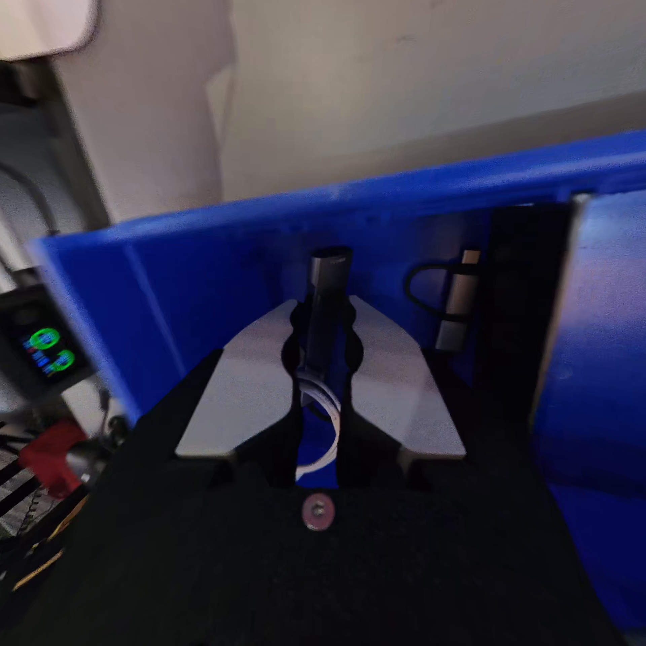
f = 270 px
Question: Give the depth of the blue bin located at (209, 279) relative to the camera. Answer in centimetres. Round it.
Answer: 14

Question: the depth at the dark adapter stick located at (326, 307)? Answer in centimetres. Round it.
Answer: 14

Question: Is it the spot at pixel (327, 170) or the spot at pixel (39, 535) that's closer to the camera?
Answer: spot at pixel (327, 170)

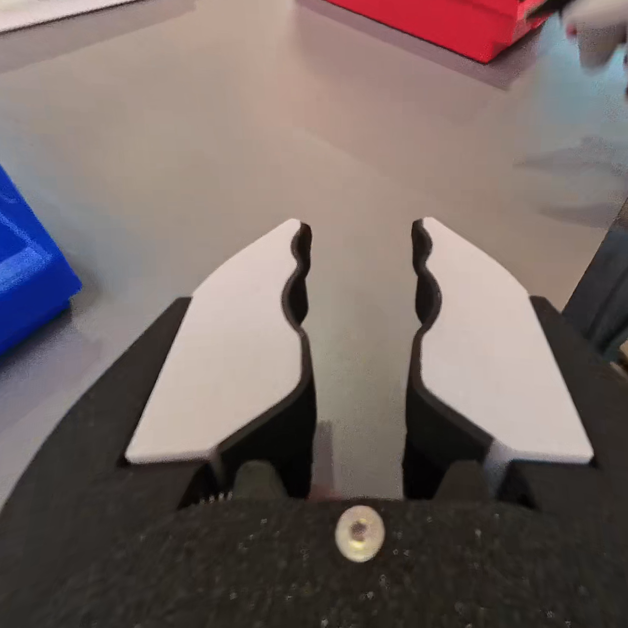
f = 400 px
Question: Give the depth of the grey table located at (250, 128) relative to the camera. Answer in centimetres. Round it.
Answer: 31

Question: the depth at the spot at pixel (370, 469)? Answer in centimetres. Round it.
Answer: 19

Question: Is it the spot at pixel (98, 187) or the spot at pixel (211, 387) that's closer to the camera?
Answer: spot at pixel (211, 387)

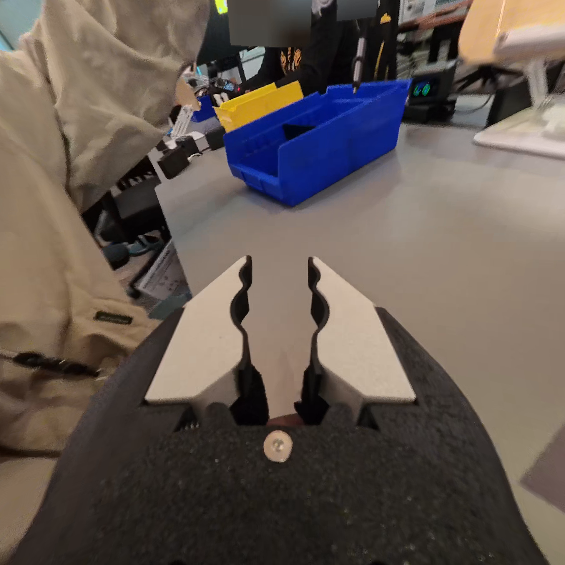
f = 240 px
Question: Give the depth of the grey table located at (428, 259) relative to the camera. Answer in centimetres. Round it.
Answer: 26

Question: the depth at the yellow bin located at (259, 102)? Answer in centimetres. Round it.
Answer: 83

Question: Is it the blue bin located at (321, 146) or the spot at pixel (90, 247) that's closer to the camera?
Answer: spot at pixel (90, 247)

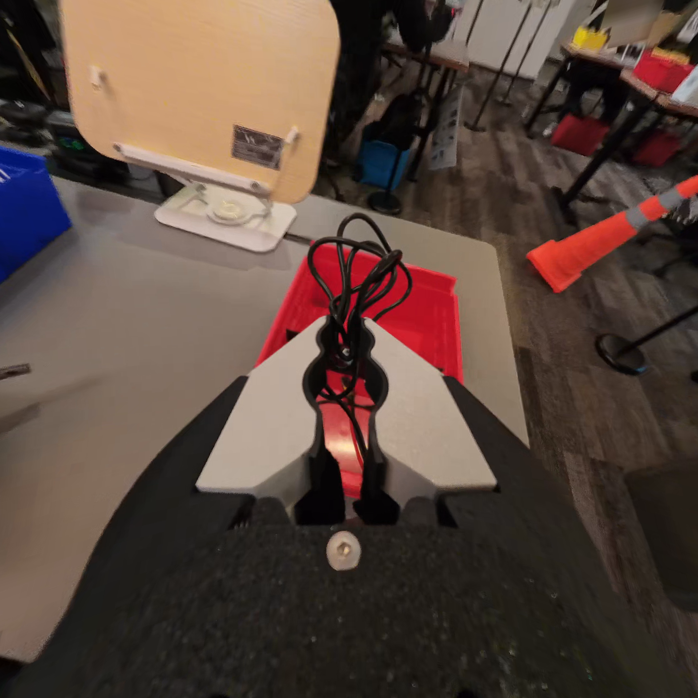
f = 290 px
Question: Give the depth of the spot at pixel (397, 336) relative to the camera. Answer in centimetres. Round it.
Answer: 47

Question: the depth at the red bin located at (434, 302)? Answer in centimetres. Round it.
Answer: 45

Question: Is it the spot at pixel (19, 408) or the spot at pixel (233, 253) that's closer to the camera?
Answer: spot at pixel (19, 408)

